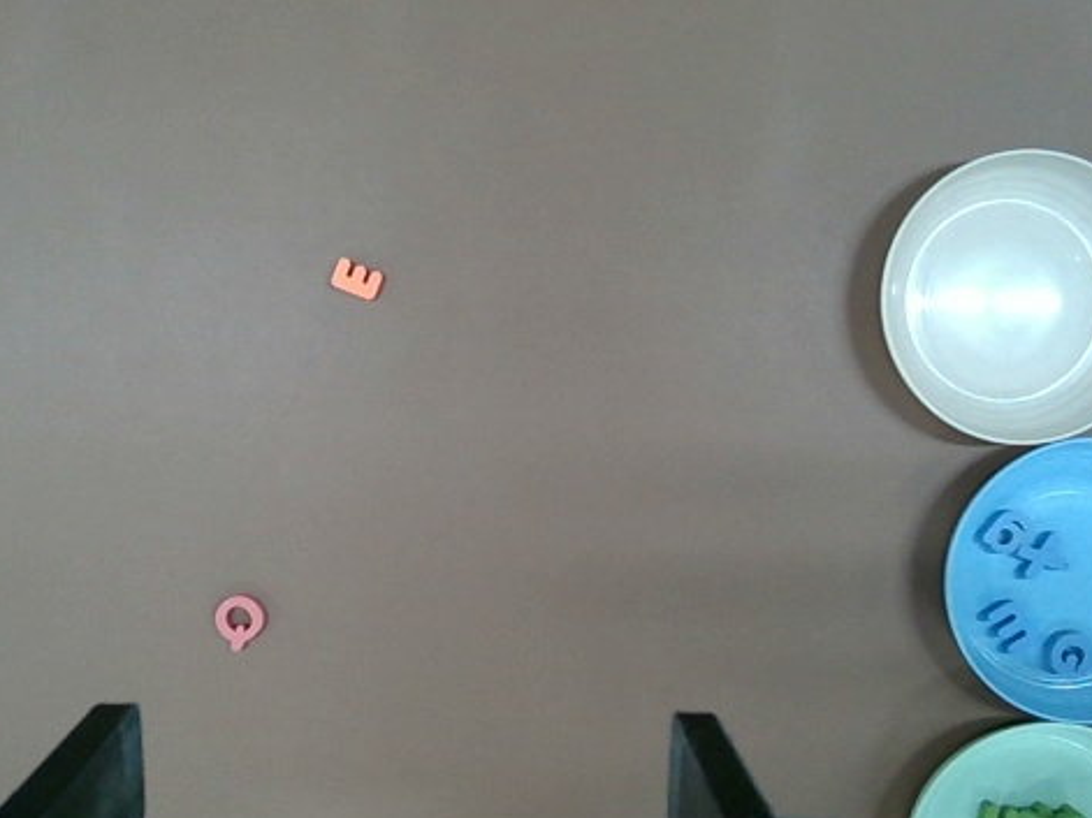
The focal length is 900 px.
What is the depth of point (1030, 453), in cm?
60.5
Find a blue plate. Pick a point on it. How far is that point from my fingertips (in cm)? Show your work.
Where the fingertips would meet: at (407, 754), depth: about 16.4 cm
Blue plate: at (1072, 561), depth: about 62.7 cm
Ahead = object depth - fingertip depth = 62.7 - 16.4 = 46.3 cm
Right of the fingertips: about 43.9 cm
Down from the fingertips: about 4.1 cm
Distance = sqrt(ahead^2 + right^2 + down^2) = sqrt(46.3^2 + 43.9^2 + 4.1^2) = 63.9 cm
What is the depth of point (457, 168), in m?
0.620
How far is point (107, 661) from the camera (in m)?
0.633
